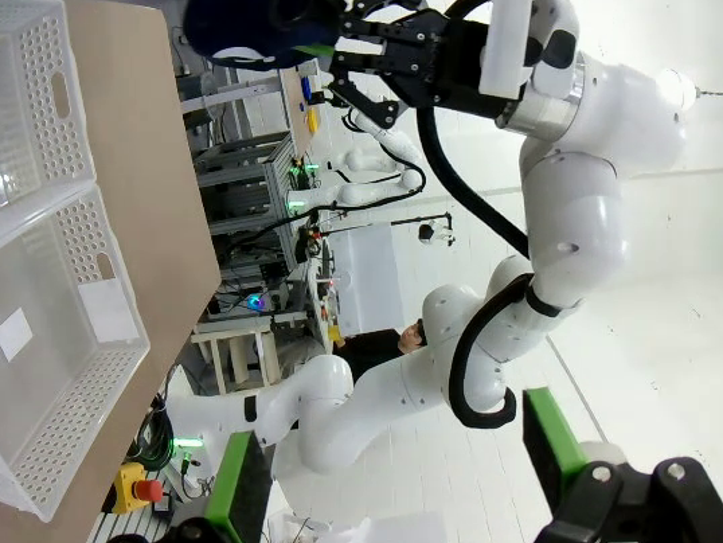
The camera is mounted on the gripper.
[request] Give the depth of the spot at pixel (719, 363) relative to the camera.
A: 2.01 m
B: 3.15 m
[reply] B
[request] What's the depth to the spot at pixel (147, 165)?
A: 0.75 m
B: 3.00 m
C: 1.50 m
D: 5.99 m
[reply] A
[request] What distance is there between the spot at pixel (147, 165) and the spot at pixel (719, 363)?
A: 2.65 m
B: 4.15 m
C: 6.50 m
D: 1.69 m
[reply] B
[request] How far off is the spot at pixel (332, 188) from whoever took this picture?
A: 2.87 m
B: 1.51 m
[reply] A
